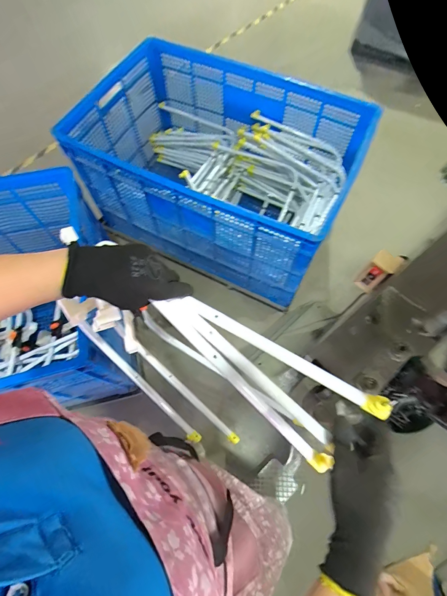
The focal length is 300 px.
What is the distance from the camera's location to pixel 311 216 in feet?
4.072

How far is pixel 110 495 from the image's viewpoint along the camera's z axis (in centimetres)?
19.2

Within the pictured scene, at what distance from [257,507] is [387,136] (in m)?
2.003

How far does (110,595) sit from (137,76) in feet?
5.218

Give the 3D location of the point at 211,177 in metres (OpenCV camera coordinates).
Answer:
(-0.053, -0.546, 1.382)

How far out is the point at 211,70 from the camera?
1.236m

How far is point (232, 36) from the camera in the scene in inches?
87.48

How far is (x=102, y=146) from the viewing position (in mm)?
1300

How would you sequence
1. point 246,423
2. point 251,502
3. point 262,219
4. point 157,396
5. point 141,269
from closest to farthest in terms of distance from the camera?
point 141,269 → point 251,502 → point 157,396 → point 262,219 → point 246,423

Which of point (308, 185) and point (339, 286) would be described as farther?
point (339, 286)

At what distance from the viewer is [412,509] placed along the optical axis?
4.488 ft

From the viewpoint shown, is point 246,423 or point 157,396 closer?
point 157,396

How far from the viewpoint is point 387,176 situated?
192.0 cm

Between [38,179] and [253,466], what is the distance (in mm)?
1343

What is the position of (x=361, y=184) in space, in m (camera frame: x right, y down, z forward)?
(0.925, -0.764, 2.042)

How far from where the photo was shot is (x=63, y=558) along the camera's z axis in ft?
0.507

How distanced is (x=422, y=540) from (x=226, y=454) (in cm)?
86.8

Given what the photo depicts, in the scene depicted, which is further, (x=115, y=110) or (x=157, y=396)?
(x=115, y=110)

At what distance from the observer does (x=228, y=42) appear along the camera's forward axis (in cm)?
222.8

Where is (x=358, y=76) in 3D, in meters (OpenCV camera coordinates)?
(1.009, -1.663, 2.278)

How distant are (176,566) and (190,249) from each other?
1.283m

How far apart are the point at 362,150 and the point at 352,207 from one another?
118.5cm

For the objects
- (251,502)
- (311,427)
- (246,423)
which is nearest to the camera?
(311,427)
